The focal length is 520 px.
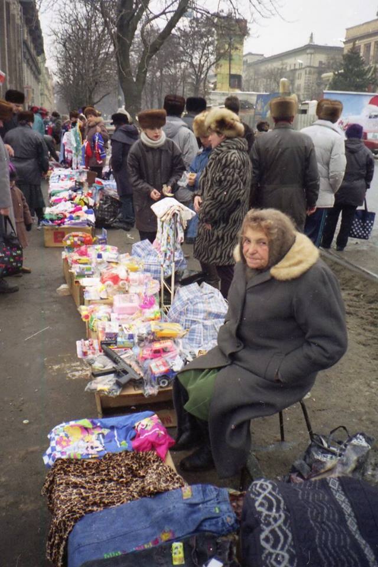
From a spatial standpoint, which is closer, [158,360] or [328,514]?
[328,514]

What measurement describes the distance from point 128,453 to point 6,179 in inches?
151

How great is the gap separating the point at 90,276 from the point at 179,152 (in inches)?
69.6

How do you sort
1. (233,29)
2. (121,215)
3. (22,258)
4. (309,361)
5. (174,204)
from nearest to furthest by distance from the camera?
(309,361), (174,204), (22,258), (121,215), (233,29)

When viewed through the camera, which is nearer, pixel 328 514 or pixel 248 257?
pixel 328 514

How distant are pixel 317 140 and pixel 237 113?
1.34 meters

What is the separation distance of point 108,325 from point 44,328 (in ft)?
4.55

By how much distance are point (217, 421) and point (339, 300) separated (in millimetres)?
903

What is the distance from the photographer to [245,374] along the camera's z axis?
9.13 ft

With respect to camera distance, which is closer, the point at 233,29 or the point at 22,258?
the point at 22,258

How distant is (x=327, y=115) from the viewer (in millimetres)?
6305

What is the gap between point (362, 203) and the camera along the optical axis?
7523 mm

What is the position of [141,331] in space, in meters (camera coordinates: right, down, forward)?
(-0.36, 0.36, 3.95)

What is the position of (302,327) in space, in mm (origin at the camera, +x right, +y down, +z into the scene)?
(582, 226, 2652)

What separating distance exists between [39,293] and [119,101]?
17.0 m

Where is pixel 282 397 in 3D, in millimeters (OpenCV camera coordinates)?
(488, 596, 2703)

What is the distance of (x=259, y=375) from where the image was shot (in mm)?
2750

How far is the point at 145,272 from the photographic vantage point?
516 cm

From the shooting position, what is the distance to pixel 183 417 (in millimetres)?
3129

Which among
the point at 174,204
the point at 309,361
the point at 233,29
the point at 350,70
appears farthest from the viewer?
the point at 350,70

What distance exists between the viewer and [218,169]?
412 cm

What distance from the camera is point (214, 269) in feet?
16.0

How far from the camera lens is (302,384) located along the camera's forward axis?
2.75 metres
